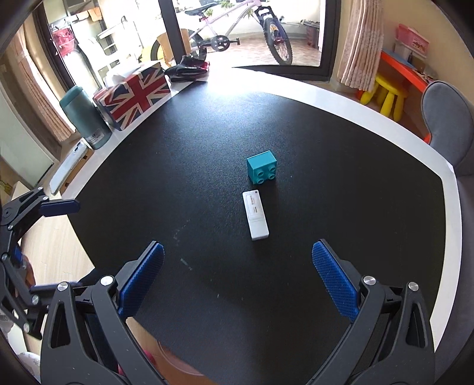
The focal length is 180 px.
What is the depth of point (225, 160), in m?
0.256
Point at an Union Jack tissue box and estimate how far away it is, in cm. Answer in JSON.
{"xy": [121, 103], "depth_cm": 30.1}
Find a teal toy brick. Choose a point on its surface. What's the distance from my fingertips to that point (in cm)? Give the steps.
Where the fingertips would meet: pixel (238, 242), depth ~ 12.9 cm
Teal toy brick: pixel (262, 165), depth ~ 20.5 cm
Forward = object depth - fingertip depth = 20.5 - 12.9 = 7.6 cm
Right of the fingertips ~ 2.8 cm
Down from the fingertips ~ -6.7 cm
Total distance = sqrt(forward**2 + right**2 + down**2) = sqrt(7.6**2 + 2.8**2 + (-6.7)**2) = 10.5 cm
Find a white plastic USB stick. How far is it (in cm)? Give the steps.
Location: (255, 217)
Edge pixels: (250, 190), (261, 239)
Apparent size = sqrt((261 - 250)**2 + (239 - 190)**2) = 50 px
Physical size ~ 5.8 cm
Depth = focal length * physical size / apparent size = 180 * 5.8 / 50 = 20.9 cm
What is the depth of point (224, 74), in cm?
41.3
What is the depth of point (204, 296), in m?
0.169
